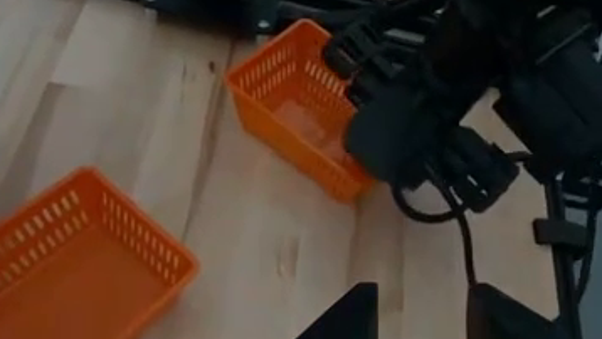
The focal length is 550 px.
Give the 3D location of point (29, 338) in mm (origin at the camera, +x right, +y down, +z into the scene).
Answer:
(-183, 116, 390)

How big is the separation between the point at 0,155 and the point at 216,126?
0.551ft

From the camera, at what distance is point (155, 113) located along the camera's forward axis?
1.684ft

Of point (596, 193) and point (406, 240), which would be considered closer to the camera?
point (406, 240)

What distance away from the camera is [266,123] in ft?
1.592

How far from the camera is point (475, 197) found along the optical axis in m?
0.404

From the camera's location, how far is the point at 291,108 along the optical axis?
0.545 meters

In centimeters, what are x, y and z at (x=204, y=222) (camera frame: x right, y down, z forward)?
(-7.7, 4.4, 46.1)

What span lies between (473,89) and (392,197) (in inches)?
6.47

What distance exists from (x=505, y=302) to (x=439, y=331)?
373mm

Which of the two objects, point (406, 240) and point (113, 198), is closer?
point (113, 198)

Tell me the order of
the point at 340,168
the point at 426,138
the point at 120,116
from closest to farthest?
the point at 426,138, the point at 340,168, the point at 120,116

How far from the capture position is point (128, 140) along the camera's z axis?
0.494 metres

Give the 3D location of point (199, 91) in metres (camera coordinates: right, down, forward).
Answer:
(-0.092, -0.072, 0.536)

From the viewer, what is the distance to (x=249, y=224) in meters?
0.466

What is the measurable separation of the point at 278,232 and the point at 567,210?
0.978 ft

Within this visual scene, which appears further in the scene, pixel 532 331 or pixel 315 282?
pixel 315 282

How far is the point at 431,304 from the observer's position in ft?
1.473

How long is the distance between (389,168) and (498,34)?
115 millimetres

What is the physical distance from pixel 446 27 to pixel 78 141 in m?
0.316

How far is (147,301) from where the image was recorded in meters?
0.415

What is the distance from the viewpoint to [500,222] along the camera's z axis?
50.6cm

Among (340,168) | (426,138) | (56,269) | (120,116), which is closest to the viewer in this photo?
(426,138)
